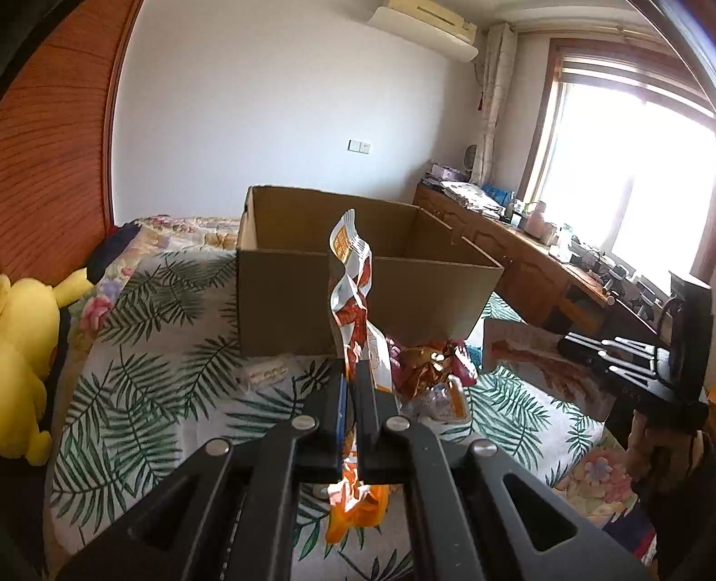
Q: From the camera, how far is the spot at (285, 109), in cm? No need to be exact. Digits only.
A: 161
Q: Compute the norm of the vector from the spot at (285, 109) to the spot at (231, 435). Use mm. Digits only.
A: 2027
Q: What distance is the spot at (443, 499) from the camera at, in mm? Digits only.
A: 46
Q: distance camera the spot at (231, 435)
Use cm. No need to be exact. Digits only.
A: 19
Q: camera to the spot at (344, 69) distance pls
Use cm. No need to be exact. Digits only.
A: 154
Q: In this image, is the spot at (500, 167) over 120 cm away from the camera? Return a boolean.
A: True
